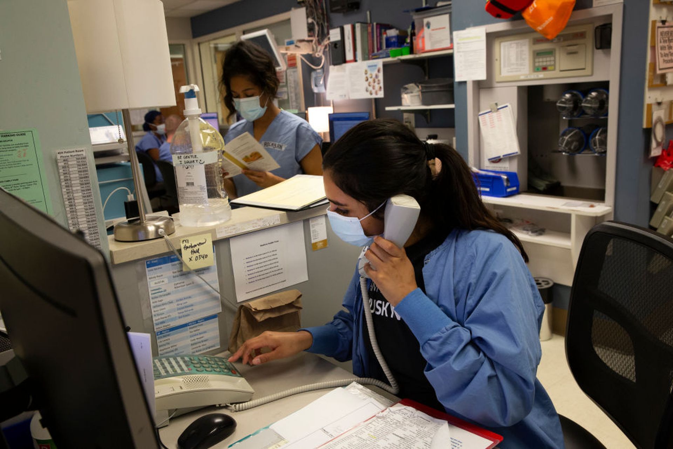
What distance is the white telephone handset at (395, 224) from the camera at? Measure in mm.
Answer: Looks like 1473 mm.
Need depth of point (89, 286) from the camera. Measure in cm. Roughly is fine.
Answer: Approximately 91 cm.
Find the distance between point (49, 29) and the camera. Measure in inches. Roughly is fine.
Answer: About 56 in from the camera.
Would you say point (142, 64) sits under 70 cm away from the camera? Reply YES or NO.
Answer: NO
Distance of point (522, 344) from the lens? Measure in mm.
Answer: It's roughly 1351 mm from the lens.
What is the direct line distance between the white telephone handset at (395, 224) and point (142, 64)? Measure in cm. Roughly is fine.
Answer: About 60 cm.
